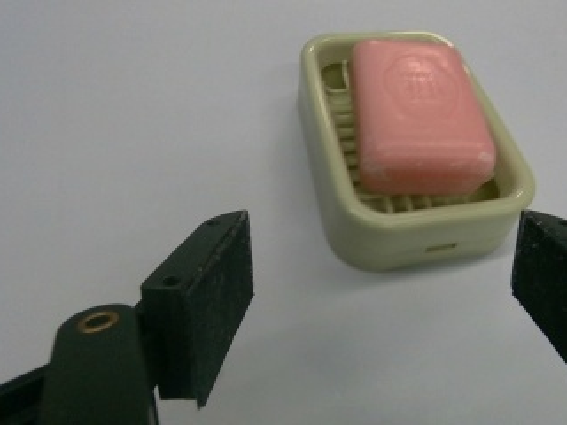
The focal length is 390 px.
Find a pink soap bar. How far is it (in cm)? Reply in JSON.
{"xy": [419, 114], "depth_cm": 15.3}
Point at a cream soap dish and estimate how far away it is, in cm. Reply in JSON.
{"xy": [410, 238], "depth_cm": 14.6}
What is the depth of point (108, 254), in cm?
15.6
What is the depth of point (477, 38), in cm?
26.8
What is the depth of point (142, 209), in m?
0.17
